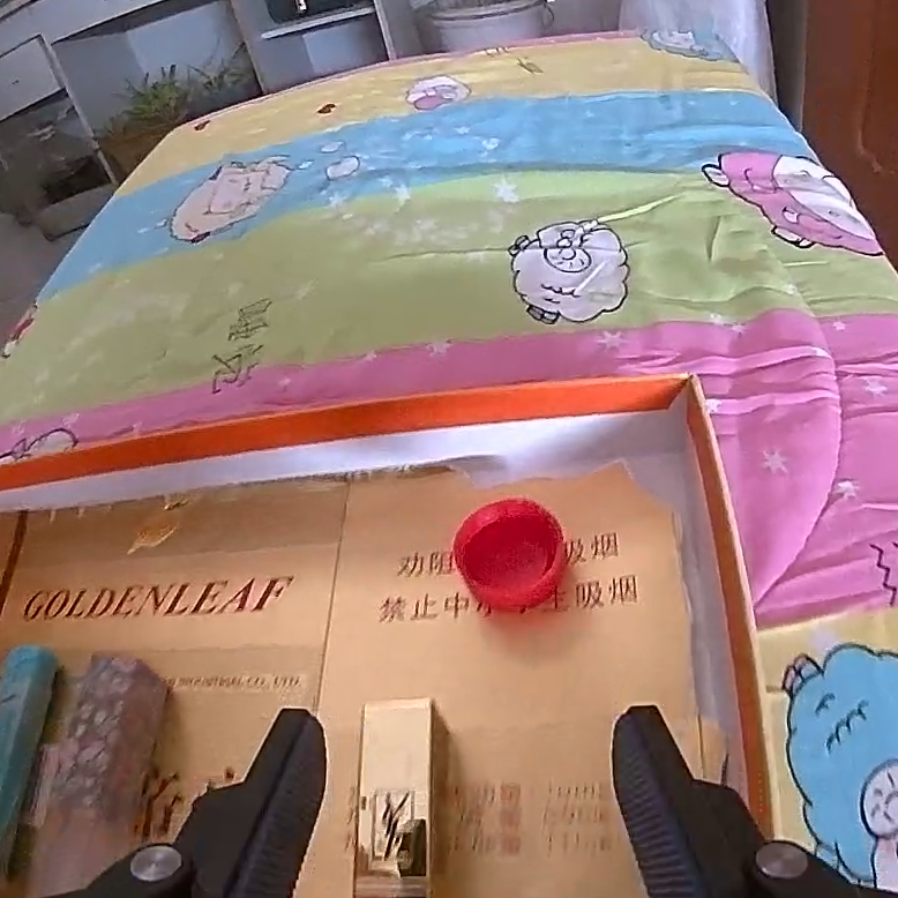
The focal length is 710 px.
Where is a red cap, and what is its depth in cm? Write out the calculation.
Position in the image: (510, 544)
Endpoints: (465, 582), (559, 523)
Apparent span = √((559 - 465)² + (582 - 523)²) = 111 px
Real span ≈ 3.1 cm
Distance = focal length × real span / apparent span = 710 × 3.1 / 111 = 19.8 cm
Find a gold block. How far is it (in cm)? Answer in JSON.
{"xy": [395, 732], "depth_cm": 16.2}
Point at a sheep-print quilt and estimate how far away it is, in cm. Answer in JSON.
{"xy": [574, 206], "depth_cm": 30.8}
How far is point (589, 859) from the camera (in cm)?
15.3
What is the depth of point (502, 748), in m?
0.172
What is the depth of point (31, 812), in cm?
18.1
